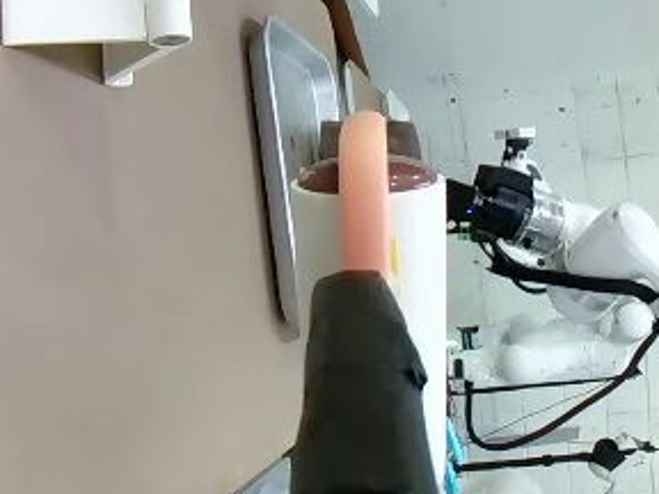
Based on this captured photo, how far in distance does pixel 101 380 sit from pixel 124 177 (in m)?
0.151

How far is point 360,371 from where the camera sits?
0.127 meters

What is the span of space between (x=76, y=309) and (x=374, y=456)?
42.7 centimetres

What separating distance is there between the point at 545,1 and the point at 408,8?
26.04 inches

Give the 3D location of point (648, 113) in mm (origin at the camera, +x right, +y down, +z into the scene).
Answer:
(1457, -623, 3589)

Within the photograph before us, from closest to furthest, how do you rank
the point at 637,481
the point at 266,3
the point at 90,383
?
1. the point at 90,383
2. the point at 266,3
3. the point at 637,481

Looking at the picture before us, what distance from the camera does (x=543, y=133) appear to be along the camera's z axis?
3.750 meters

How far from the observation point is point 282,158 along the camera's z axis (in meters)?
0.938

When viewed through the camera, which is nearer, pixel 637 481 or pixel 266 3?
pixel 266 3

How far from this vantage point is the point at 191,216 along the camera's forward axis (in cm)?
69.0

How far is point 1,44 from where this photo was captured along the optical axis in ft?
1.461

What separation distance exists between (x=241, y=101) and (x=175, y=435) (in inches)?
14.77

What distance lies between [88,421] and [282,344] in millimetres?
400

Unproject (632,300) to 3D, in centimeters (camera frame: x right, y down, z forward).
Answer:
(38.7, 6.5, 101.3)

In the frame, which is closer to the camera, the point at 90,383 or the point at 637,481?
the point at 90,383

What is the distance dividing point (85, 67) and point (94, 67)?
0.014 metres

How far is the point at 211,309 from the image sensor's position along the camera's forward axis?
0.709m

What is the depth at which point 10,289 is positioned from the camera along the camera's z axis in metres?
0.433

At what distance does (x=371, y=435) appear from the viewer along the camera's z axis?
10.9cm

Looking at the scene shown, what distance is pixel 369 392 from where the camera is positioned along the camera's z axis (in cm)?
12.2

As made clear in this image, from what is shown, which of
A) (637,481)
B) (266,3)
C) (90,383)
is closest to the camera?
(90,383)

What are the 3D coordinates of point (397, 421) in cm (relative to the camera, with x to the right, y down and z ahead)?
(0.9, 2.4, 11.4)
